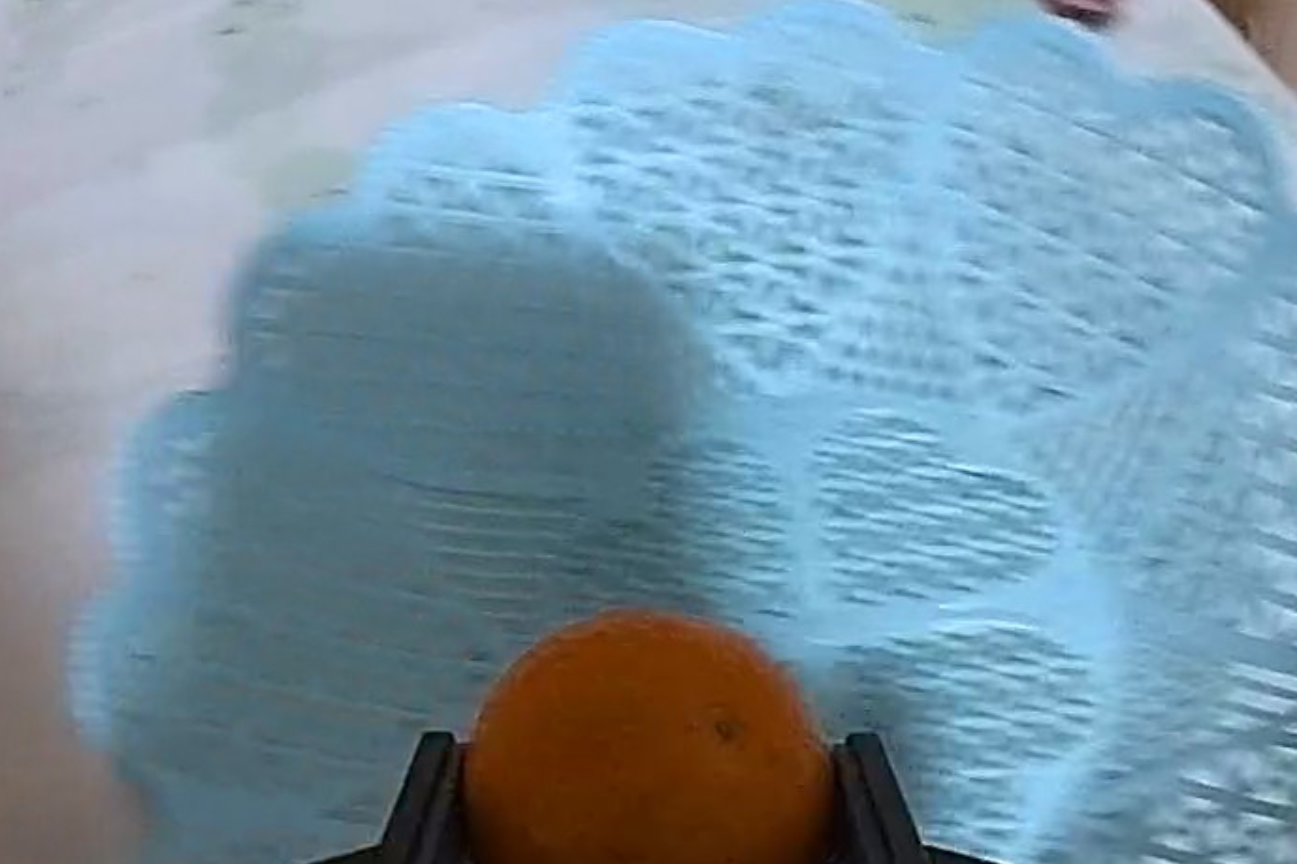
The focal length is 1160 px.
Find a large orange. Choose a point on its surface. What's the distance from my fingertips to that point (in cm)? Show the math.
Where the fingertips would meet: at (650, 799), depth ≈ 12.9 cm
Large orange: at (648, 770), depth ≈ 10.6 cm
Forward = object depth − fingertip depth = 10.6 − 12.9 = -2.3 cm
Right of the fingertips ≈ 0.0 cm
Down from the fingertips ≈ -0.9 cm
Straight-line distance = √(forward² + right² + down²) = √((-2.3)² + 0.0² + (-0.9)²) = 2.5 cm
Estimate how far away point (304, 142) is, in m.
0.313
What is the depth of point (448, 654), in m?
0.202
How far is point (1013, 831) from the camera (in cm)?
17.1
